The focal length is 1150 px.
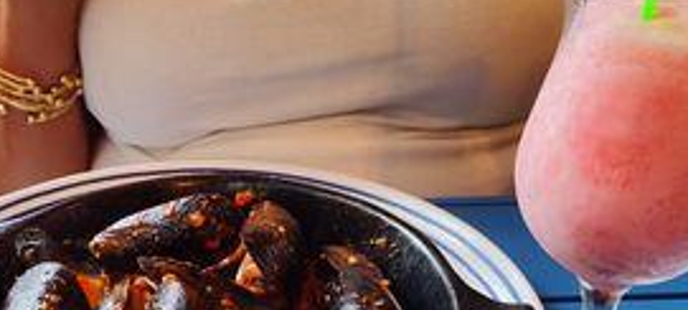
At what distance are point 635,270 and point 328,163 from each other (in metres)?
0.40

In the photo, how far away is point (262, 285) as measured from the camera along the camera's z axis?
569mm

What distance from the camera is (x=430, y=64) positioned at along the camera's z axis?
0.95 m

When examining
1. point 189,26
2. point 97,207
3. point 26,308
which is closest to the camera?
point 26,308

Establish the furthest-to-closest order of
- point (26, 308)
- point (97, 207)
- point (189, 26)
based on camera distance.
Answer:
point (189, 26)
point (97, 207)
point (26, 308)

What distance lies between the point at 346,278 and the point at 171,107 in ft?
1.38

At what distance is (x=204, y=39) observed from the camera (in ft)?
3.05

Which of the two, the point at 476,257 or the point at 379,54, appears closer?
the point at 476,257

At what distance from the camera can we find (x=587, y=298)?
0.62 metres

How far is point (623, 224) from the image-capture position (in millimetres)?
558

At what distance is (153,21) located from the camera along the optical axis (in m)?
0.93

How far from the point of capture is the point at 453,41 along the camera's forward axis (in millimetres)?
949

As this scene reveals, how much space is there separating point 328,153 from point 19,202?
0.31m

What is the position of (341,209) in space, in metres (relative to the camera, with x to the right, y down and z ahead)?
(0.00, 0.03, 0.61)

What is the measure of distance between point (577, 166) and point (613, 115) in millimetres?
31

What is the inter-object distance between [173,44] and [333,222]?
1.19 feet

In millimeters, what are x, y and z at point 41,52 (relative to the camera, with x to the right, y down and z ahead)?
(-250, -85, 943)

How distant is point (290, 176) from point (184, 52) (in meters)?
0.24

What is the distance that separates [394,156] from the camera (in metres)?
0.96

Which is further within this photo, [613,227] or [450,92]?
[450,92]

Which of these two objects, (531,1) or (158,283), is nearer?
(158,283)

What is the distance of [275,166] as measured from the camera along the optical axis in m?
0.75

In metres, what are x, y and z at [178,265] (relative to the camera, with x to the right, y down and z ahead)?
(-0.08, 0.05, 0.55)
